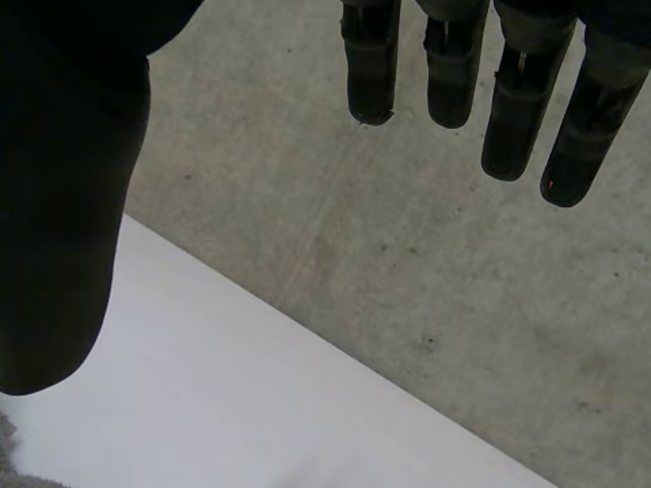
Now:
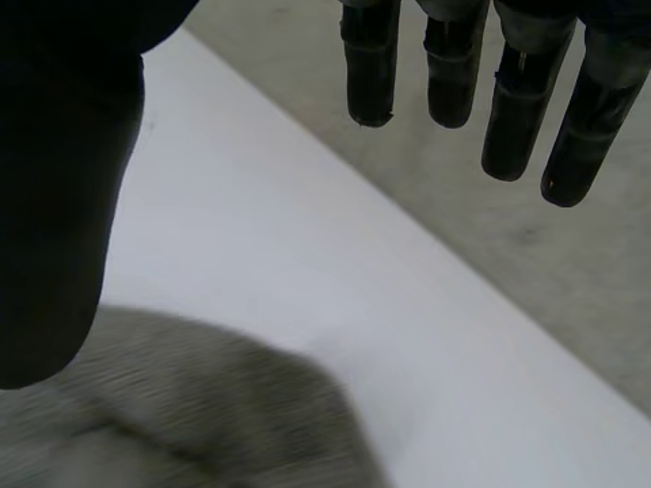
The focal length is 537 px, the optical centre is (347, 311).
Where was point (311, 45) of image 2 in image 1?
[218, 202]
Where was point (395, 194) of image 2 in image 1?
[309, 321]
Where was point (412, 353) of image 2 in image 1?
[348, 463]
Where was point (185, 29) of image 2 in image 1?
hidden
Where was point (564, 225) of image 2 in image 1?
[458, 331]
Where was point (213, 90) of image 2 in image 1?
[132, 248]
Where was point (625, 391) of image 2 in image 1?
[537, 467]
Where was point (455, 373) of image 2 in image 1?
[388, 476]
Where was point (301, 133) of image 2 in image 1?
[217, 277]
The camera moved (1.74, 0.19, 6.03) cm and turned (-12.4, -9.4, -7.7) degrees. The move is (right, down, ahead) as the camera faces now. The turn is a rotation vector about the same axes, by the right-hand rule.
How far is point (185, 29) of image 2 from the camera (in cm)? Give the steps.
In image 1: hidden, so can't triangulate
Estimated depth: about 75.7 cm
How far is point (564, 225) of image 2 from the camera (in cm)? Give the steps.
In image 1: (458, 331)
Lens distortion: small
With the camera's turn undone = (458, 331) rotated by (12.4, 9.4, 7.7) degrees = (560, 234)
Shift in y = 234 - 225 = 9 px, too small to triangulate
Estimated depth: about 58.4 cm
